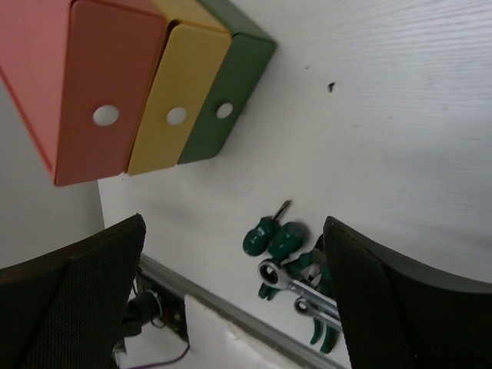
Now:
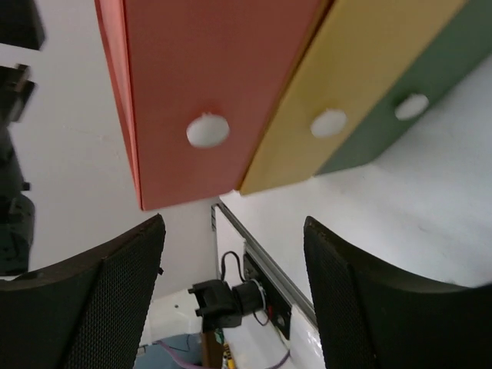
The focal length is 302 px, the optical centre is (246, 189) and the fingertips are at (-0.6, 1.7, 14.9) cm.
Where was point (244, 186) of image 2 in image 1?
[131, 166]
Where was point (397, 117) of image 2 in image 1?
[218, 116]
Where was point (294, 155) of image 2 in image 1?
[162, 140]
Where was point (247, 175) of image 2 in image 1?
[133, 156]
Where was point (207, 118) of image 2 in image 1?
[106, 106]
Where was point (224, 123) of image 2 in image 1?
[116, 110]
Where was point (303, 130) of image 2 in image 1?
[162, 120]
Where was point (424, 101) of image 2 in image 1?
[231, 107]
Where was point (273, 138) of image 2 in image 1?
[148, 126]
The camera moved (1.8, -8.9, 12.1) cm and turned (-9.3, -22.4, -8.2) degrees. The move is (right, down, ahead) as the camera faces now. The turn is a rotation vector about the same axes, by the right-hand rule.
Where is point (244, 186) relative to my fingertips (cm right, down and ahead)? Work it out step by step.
In image 1: (131, 166)
Lens distortion: small
With the camera's turn undone = (131, 166) rotated by (9.3, 22.4, 8.2) degrees = (260, 111)
Disparity in y = 111 - 186 = -75 px
Pixels from centre = 111 - 189 = -78 px
Depth = (focal length * move down - pixels from centre * move ahead) / disparity = (302 * (-8.9) - (-78) * 12.1) / (-75) = (-2687.8 - (-943.8)) / (-75) = -1744 / (-75) = 23.3 cm
Right of the camera = (x - centre x) * depth / focal length = (244 - 246) * 23.3 / 302 = -0.2 cm
Down from the camera = (y - centre y) * depth / focal length = (186 - 189) * 23.3 / 302 = -0.2 cm
Offset = (right, down, depth) - fingertips = (-0.2, -0.2, 23.3) - (-0.6, 1.7, 14.9) = (0.4, -1.9, 8.4) cm
Between the fingers? no
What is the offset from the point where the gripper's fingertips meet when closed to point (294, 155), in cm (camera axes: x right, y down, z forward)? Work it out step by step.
In image 1: (162, 140)
Lens distortion: small
With the camera's turn undone = (162, 140) rotated by (9.3, 22.4, 8.2) degrees = (293, 86)
Disparity in y = 86 - 155 = -69 px
Pixels from centre = 86 - 189 = -103 px
Depth = (focal length * move down - pixels from centre * move ahead) / disparity = (302 * (-8.9) - (-103) * 12.1) / (-69) = (-2687.8 - (-1246.3)) / (-69) = -1441.5 / (-69) = 20.9 cm
Right of the camera = (x - centre x) * depth / focal length = (294 - 246) * 20.9 / 302 = 3.3 cm
Down from the camera = (y - centre y) * depth / focal length = (155 - 189) * 20.9 / 302 = -2.4 cm
Offset = (right, down, depth) - fingertips = (3.3, -2.4, 20.9) - (-0.6, 1.7, 14.9) = (3.9, -4.1, 6.0) cm
Between the fingers? no
